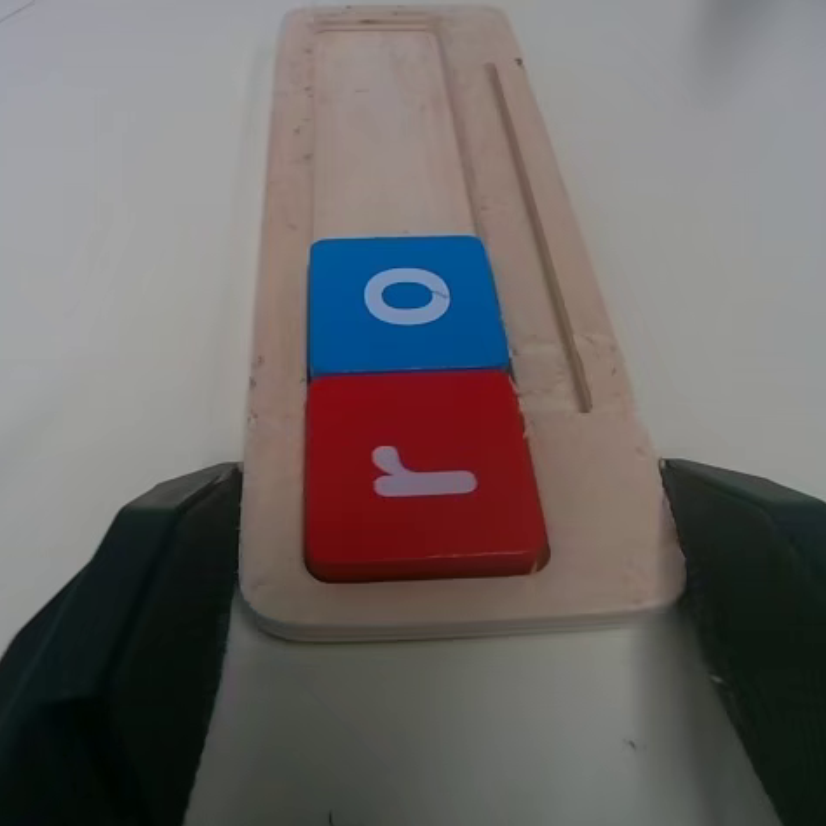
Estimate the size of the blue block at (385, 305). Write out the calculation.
Actual span ≈ 3.0 cm
Endpoints: (309, 308), (497, 302)
Apparent span = √((497 - 309)² + (308 - 302)²) = 188 px
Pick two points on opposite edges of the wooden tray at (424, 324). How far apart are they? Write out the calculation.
Actual span ≈ 5.9 cm
Endpoints: (255, 324), (609, 324)
Apparent span = 609 - 255 = 354 px
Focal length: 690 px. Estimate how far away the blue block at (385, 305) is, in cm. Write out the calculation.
Distance = focal length × actual span / apparent span = 690 × 3.0 / 188 = 11.0 cm
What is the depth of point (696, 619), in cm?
9.0
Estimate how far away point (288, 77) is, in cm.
16.0
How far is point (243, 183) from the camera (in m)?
0.15
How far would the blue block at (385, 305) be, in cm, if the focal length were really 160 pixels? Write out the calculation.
Distance = focal length × actual span / apparent span = 160 × 3.0 / 188 = 2.6 cm
